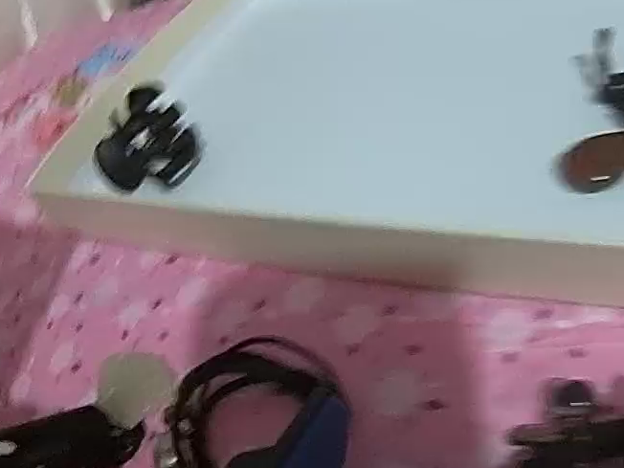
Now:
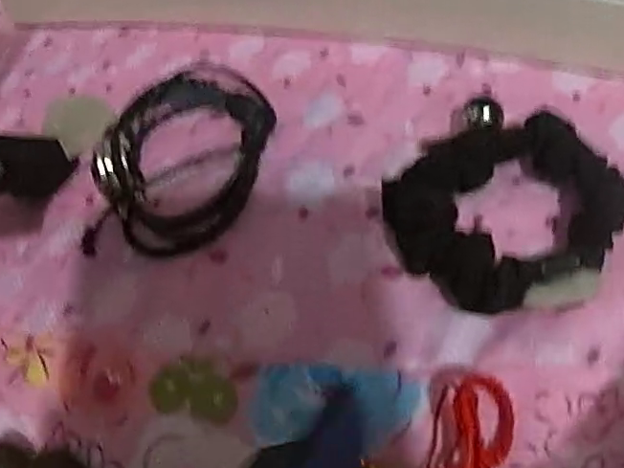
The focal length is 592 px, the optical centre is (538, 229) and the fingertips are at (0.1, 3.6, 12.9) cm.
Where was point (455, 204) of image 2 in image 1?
out of view
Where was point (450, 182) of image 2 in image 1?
out of view
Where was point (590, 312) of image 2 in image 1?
out of view
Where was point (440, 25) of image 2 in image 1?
[522, 278]
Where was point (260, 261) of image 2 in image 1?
out of view
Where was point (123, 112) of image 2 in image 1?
[181, 387]
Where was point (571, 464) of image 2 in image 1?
out of view
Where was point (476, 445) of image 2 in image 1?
out of view
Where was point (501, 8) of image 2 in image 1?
[591, 263]
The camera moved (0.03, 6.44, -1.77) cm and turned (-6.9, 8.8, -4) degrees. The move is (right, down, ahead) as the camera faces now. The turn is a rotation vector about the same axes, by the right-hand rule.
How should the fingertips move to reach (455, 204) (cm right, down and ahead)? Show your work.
Same point in image 1: out of view, so can't triangulate
Depth by eye ≈ 15.3 cm
Right of the camera = (x − centre x) × depth / focal length = (455 − 538) × 15.3 / 592 = -2.1 cm
Down from the camera = (y − centre y) × depth / focal length = (204 − 229) × 15.3 / 592 = -0.6 cm
From the fingertips = (right, down, depth) − fingertips = (-2.1, -0.6, 15.3) − (0.1, 3.6, 12.9) = (-2.2, -4.2, 2.4) cm
Would closing now pinch that exact spot? no
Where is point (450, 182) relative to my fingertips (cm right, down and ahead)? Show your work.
Same point in image 1: out of view, so can't triangulate
Depth by eye ≈ 15.9 cm
Right of the camera = (x − centre x) × depth / focal length = (450 − 538) × 15.9 / 592 = -2.4 cm
Down from the camera = (y − centre y) × depth / focal length = (182 − 229) × 15.9 / 592 = -1.3 cm
From the fingertips = (right, down, depth) − fingertips = (-2.4, -1.3, 15.9) − (0.1, 3.6, 12.9) = (-2.5, -4.9, 3.0) cm
Would closing now pinch that exact spot? no
